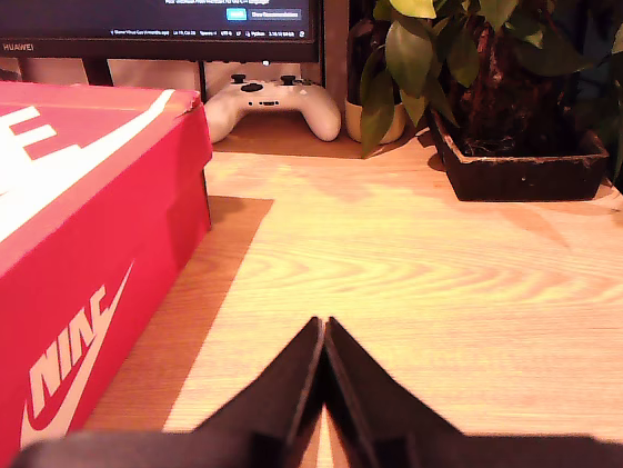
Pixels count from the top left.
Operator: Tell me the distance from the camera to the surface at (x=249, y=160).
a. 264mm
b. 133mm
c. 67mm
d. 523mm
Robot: d.
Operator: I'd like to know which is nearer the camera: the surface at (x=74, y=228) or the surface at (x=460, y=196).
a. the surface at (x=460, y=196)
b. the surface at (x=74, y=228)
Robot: b.
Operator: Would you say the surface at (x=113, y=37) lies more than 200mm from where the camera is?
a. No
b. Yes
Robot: b.
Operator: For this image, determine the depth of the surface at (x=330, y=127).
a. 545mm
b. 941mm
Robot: a.
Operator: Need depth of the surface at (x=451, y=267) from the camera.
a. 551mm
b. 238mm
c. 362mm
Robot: c.
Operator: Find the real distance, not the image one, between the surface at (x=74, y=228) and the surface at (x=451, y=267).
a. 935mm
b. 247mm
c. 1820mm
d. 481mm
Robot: b.
